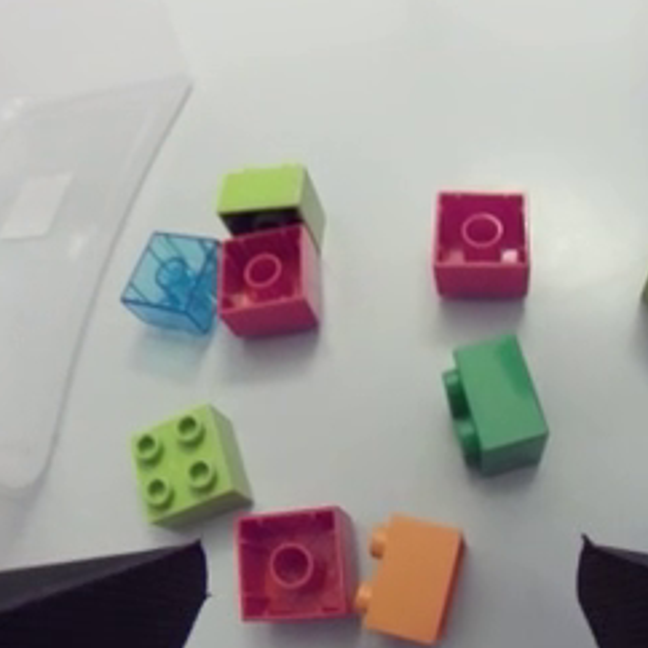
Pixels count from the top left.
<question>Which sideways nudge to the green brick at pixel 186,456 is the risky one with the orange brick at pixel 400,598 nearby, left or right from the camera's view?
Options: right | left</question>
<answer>right</answer>
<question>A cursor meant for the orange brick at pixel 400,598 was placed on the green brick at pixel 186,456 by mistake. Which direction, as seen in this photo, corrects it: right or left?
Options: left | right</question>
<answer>right</answer>
